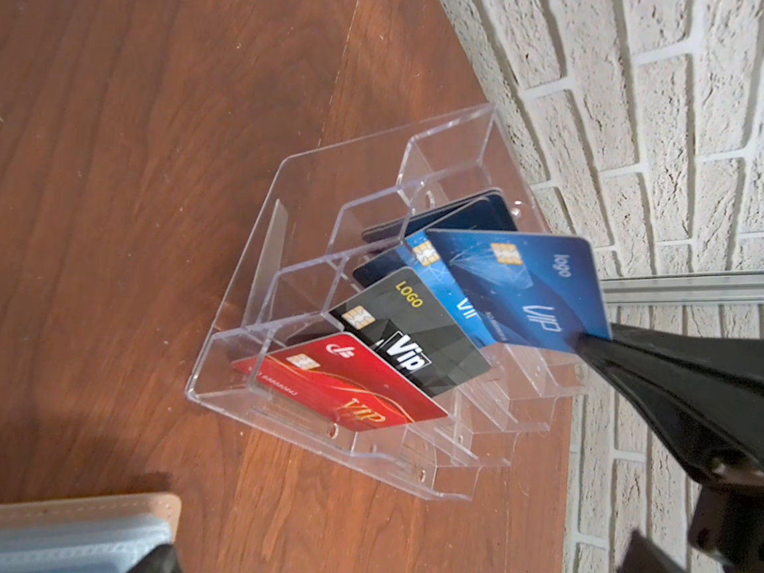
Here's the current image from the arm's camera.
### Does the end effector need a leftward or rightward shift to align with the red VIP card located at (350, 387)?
Left

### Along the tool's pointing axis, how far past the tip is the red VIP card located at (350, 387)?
Roughly 0.090 metres

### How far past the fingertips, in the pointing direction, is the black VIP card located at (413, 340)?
Roughly 0.093 metres

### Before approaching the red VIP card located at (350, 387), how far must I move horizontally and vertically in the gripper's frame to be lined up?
0.023 metres left, 0.027 metres down

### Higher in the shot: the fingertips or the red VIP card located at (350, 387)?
The red VIP card located at (350, 387)

